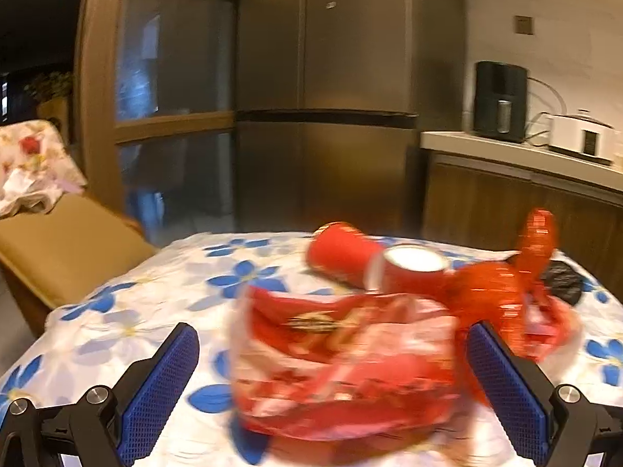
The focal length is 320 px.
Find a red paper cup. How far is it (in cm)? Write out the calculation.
Position in the image: (341, 252)
Opposite edges: (332, 278), (354, 227)
Apparent size = sqrt((354 - 332)**2 + (278 - 227)**2) = 56 px
Physical size ~ 6.4 cm
Distance = focal length * physical size / apparent size = 320 * 6.4 / 56 = 36.6 cm
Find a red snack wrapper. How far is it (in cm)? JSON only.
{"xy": [353, 366], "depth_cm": 16.7}
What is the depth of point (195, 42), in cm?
100.2
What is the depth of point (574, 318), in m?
0.20
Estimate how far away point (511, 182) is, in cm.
80.3
